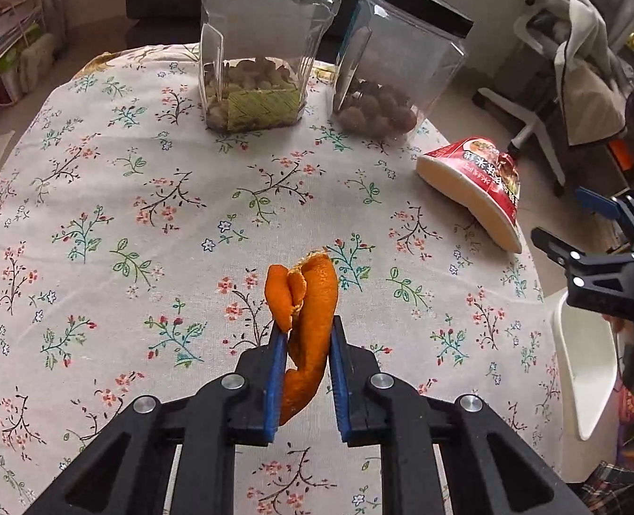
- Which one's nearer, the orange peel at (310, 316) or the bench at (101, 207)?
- The orange peel
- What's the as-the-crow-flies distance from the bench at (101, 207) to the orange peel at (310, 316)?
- 18.3cm
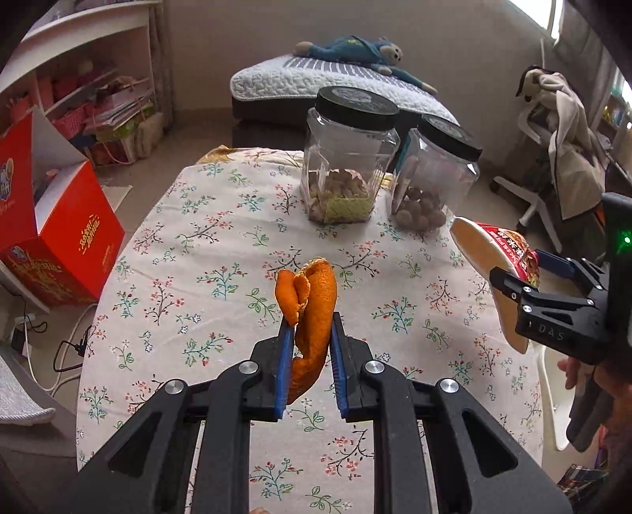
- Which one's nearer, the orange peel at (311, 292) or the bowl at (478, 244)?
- The orange peel
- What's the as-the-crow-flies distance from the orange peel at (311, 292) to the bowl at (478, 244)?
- 19.2cm
